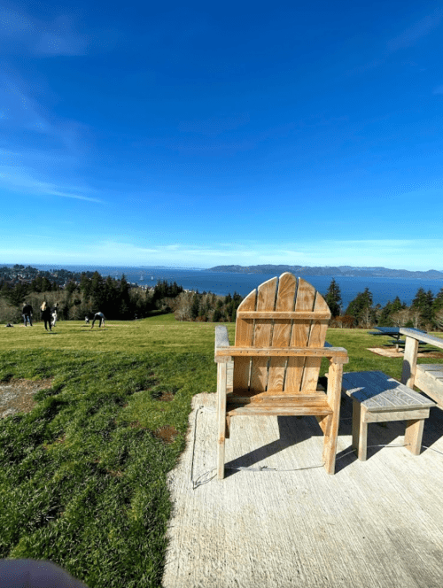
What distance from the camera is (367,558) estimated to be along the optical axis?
204 centimetres

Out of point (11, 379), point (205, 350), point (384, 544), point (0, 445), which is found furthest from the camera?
point (205, 350)

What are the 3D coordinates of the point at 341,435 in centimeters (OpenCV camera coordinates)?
(165, 194, 366)

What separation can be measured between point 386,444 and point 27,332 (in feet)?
42.2

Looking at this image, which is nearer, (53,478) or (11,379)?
(53,478)

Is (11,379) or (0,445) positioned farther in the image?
(11,379)

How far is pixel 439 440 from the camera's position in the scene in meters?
3.53

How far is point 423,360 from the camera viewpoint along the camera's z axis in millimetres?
6918

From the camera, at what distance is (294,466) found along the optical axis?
9.86ft

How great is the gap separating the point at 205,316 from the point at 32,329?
4272 cm

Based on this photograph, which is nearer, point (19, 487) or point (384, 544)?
point (384, 544)

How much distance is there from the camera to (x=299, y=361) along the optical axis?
9.29ft

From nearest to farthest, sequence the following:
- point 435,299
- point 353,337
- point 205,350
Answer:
point 205,350
point 353,337
point 435,299

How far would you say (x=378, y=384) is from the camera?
3.42 m

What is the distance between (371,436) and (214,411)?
2194 mm

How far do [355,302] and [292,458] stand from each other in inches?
1961

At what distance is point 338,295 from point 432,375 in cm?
4786

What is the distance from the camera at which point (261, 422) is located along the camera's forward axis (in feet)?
12.8

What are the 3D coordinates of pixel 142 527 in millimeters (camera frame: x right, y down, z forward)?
(-645, 1899, 2168)

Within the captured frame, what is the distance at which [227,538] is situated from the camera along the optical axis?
216 centimetres

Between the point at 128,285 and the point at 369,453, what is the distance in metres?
61.7

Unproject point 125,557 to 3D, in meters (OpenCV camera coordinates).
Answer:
(-0.70, 1.93, 1.95)

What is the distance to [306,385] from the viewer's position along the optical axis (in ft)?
9.68
